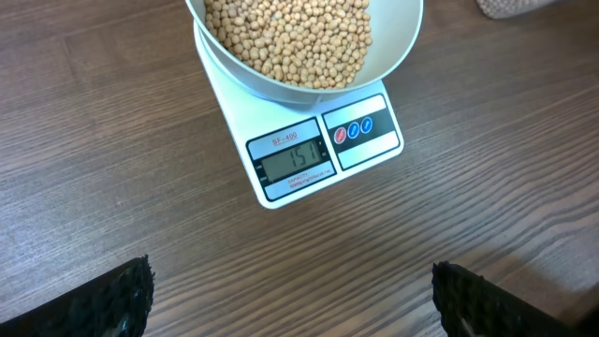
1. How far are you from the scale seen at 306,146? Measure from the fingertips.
About 7.1 inches straight-line.
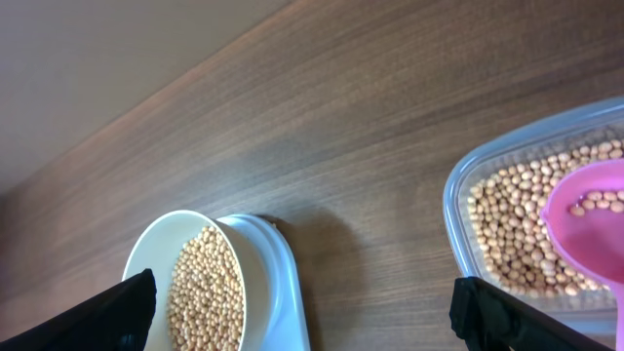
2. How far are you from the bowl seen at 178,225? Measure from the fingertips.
About 10.5 inches straight-line.
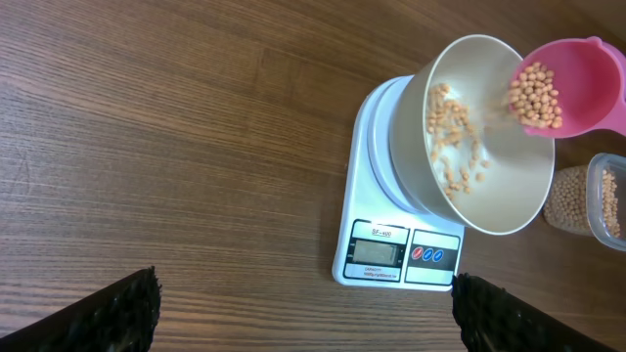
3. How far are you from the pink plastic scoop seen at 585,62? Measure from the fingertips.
About 10.3 inches straight-line.
